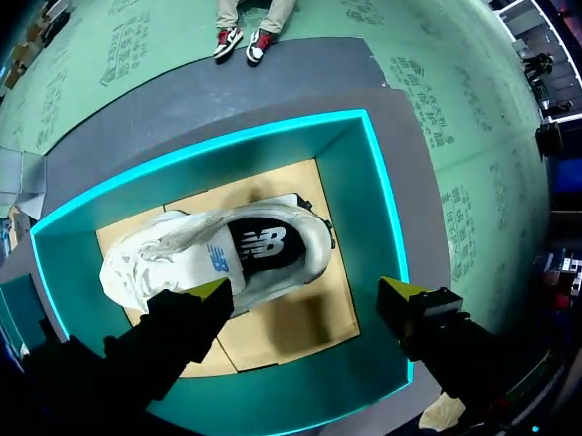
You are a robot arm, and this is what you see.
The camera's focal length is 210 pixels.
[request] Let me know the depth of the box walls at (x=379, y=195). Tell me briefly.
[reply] The box walls at (x=379, y=195) is at a depth of 0.149 m.
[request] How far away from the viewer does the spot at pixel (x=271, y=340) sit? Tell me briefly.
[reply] Seen from the camera, the spot at pixel (x=271, y=340) lies at a depth of 0.273 m.
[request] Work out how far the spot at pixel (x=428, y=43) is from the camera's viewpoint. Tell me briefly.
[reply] The camera is separated from the spot at pixel (x=428, y=43) by 1.197 m.
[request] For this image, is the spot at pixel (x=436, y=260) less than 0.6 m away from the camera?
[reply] yes
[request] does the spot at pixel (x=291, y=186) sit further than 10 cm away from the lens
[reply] yes
